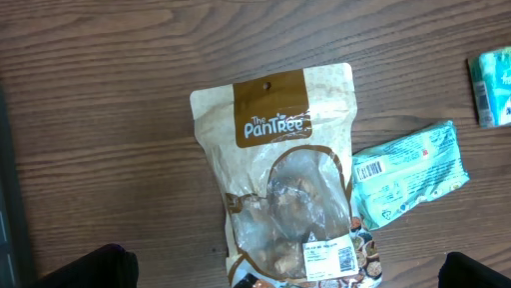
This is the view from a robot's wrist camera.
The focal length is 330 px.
Give the distance from the end effector fingertips to the packet seen at 272,120. (in centimetres) Round it. Tell me briefly.
20 centimeters in a straight line.
